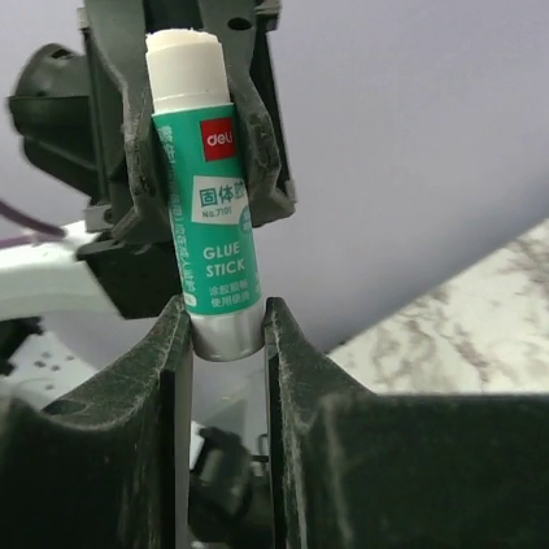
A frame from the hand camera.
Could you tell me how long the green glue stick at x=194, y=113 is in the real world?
74 mm.
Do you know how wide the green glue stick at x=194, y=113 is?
17 mm.
